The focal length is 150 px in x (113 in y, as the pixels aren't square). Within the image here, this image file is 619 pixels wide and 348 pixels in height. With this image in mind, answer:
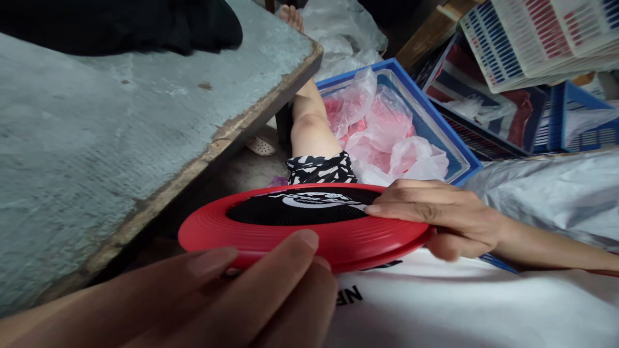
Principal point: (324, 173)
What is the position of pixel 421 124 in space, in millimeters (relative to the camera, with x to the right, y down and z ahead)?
(526, -351, 822)

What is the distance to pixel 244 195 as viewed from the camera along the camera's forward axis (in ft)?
0.915

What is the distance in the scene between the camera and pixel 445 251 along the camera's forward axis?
3.92 inches

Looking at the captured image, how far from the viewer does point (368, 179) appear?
0.401 metres

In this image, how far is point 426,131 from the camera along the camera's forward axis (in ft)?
2.744

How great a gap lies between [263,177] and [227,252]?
0.839 meters

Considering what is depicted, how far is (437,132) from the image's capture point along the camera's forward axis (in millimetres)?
772

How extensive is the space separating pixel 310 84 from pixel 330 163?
0.404 metres

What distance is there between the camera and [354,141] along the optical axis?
0.524 metres

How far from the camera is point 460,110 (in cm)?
102.7

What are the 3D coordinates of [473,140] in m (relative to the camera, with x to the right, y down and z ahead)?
(0.898, -0.263, 0.915)

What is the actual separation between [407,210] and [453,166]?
1.017m

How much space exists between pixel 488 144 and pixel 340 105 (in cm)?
98.7

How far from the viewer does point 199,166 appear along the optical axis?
239 mm

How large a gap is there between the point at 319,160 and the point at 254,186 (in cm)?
64.5

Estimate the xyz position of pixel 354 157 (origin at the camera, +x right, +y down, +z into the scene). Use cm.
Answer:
(11.0, -7.8, 54.5)

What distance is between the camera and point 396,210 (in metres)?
0.122

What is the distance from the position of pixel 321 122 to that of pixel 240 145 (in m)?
0.239
